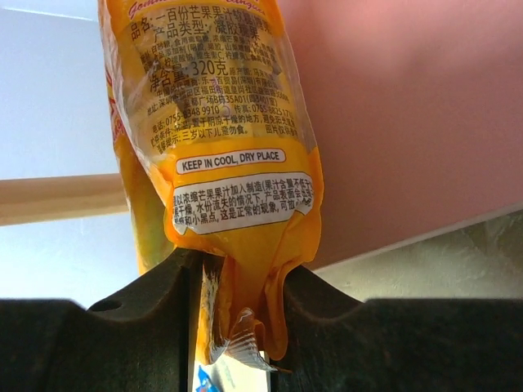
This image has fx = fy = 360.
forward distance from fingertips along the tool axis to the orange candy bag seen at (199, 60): 2.1 centimetres
